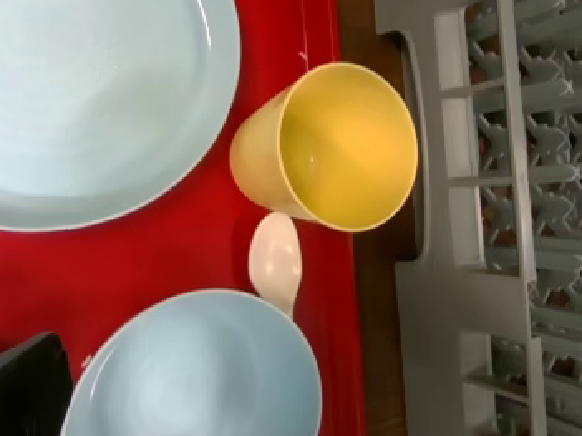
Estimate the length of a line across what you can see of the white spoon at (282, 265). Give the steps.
True size ≈ 2.9 cm
Endpoints: (249, 265), (300, 265)
Size in pixels = 300 - 249 = 51 px
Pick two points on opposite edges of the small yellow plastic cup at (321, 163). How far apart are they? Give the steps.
True size ≈ 7.4 cm
Endpoints: (305, 220), (352, 64)
Size in pixels = √((352 - 305)² + (220 - 64)²) = 163 px
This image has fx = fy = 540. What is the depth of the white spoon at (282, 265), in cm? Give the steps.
Depth = focal length × true size / size in pixels = 540 × 2.9 / 51 = 30.7 cm
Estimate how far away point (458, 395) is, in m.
0.313
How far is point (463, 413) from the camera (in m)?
0.310
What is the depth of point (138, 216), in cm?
27.3
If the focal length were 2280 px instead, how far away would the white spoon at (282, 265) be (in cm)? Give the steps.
Depth = focal length × true size / size in pixels = 2280 × 2.9 / 51 = 129.6 cm
